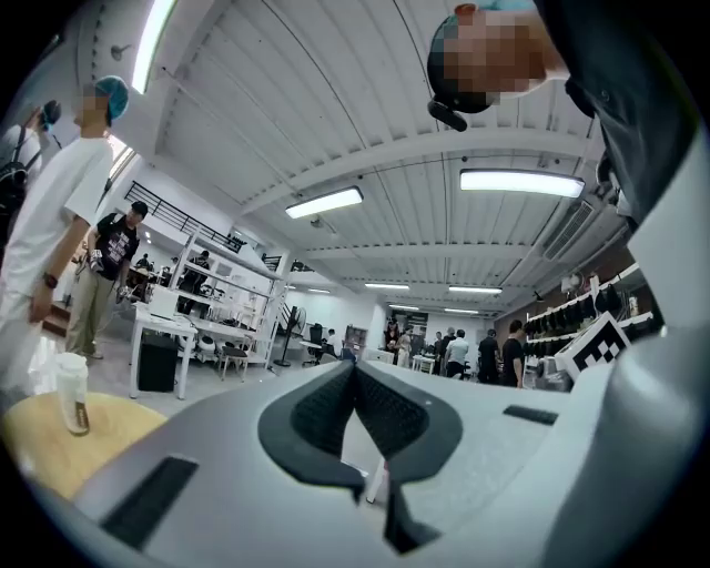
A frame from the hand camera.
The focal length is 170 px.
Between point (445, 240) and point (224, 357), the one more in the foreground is point (224, 357).
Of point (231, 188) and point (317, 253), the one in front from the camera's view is point (231, 188).
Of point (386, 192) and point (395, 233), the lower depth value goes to point (386, 192).
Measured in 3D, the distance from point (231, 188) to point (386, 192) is 2.6 m.
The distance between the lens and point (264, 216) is 3.1 m.
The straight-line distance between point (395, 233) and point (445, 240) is 0.9 m.
